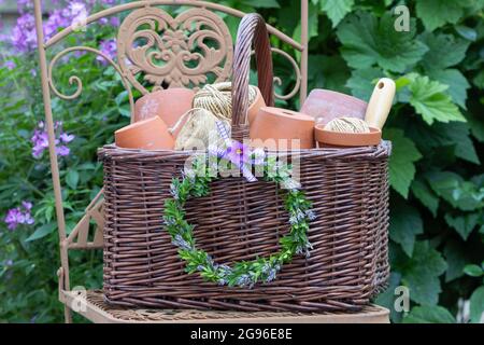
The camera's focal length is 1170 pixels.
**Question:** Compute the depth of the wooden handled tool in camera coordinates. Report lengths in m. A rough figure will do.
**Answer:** 1.7

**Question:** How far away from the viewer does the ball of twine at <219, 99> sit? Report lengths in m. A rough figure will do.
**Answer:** 1.7

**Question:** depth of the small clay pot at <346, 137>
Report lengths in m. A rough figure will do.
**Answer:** 1.6

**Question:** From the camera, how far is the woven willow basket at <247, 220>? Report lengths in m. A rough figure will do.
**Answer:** 1.6

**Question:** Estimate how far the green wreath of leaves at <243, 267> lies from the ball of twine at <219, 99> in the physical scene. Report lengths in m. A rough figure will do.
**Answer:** 0.3

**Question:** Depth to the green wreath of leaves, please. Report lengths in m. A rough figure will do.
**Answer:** 1.6

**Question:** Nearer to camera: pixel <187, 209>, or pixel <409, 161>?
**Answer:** pixel <187, 209>

